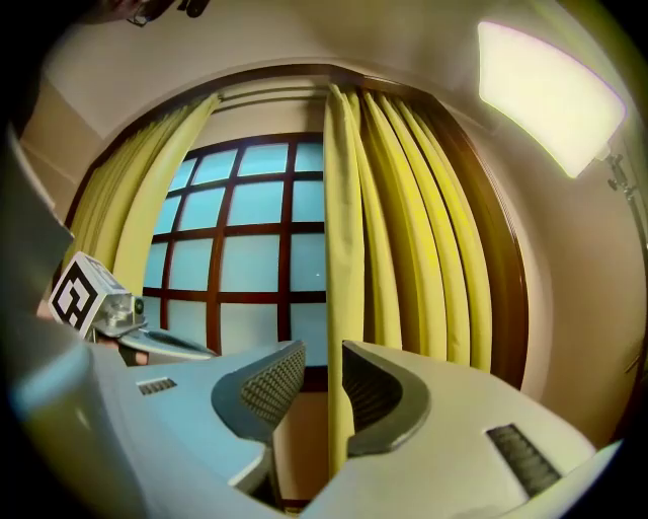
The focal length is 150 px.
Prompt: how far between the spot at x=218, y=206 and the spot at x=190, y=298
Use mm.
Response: Around 410 mm.

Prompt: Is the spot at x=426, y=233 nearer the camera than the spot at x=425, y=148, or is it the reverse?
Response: The spot at x=426, y=233.

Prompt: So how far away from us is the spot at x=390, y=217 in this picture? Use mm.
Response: Around 403 mm.

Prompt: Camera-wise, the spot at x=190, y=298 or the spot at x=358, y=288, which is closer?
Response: The spot at x=358, y=288.

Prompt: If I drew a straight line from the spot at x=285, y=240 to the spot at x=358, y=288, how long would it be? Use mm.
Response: Around 350 mm.

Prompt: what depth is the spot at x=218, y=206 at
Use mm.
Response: Around 578 mm.

